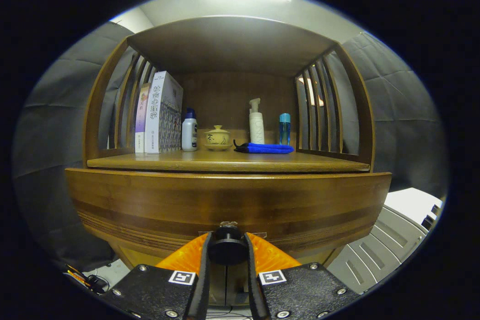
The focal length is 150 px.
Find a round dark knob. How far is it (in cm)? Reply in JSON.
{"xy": [227, 247], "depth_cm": 11.6}
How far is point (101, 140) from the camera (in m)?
0.603
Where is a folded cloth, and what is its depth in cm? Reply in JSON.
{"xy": [266, 148], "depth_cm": 35.9}
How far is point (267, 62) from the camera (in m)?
0.368
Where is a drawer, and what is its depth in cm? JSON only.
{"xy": [223, 206], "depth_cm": 15.5}
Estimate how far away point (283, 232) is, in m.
0.160
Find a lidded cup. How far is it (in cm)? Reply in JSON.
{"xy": [217, 137], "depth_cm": 39.9}
